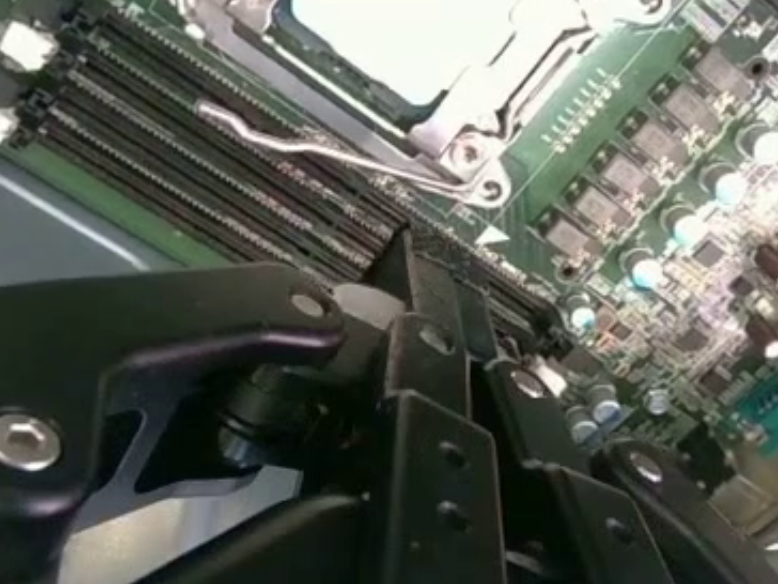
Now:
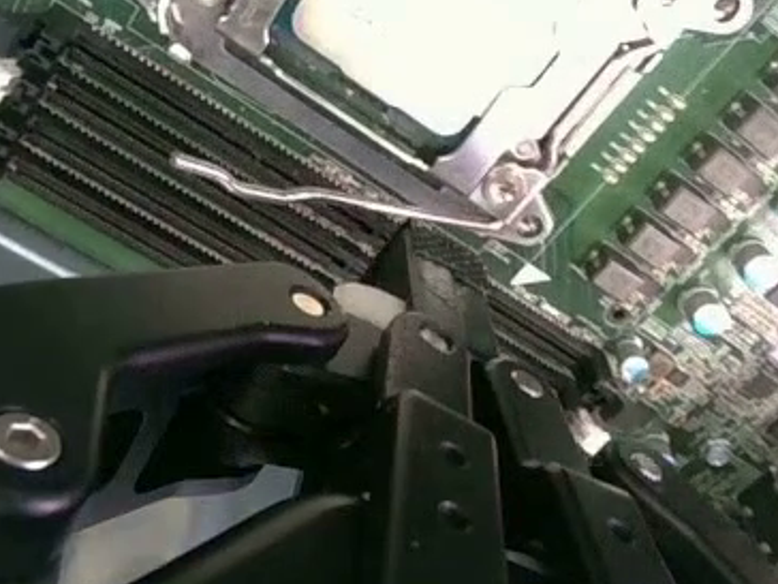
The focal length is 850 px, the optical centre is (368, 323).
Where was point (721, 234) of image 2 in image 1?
[653, 199]
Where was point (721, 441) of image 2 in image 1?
[660, 391]
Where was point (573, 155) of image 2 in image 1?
[526, 125]
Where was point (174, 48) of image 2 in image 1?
[189, 28]
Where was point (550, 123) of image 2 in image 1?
[506, 96]
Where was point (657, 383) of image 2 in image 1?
[602, 337]
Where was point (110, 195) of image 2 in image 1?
[126, 159]
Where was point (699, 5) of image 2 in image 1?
out of view
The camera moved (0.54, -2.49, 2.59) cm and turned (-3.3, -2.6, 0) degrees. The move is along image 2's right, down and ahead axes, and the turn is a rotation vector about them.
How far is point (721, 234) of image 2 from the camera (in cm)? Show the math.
Match in image 1: (653, 199)
Lens distortion: small
Without the rotation = (653, 199) rotated by (3.3, 2.6, 0) degrees = (700, 146)
Shift in y = 146 - 234 = -88 px
Pixels from centre = 146 - 323 = -177 px
Depth = (focal length * move down - pixels from centre * move ahead) / shift = (850 * (-2.49) - (-177) * 2.59) / (-88) = (-2116.5 - (-458.43)) / (-88) = -1658.07 / (-88) = 18.8 cm
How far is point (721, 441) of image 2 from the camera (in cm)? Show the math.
Match in image 1: (660, 391)
Lens distortion: small
Without the rotation = (660, 391) rotated by (3.3, 2.6, 0) degrees = (703, 343)
Shift in y = 343 - 441 = -98 px
Pixels from centre = 343 - 323 = 20 px
Depth = (focal length * move down - pixels from centre * move ahead) / shift = (850 * (-2.49) - 20 * 2.59) / (-98) = (-2116.5 - 51.8) / (-98) = -2168.3 / (-98) = 22.1 cm
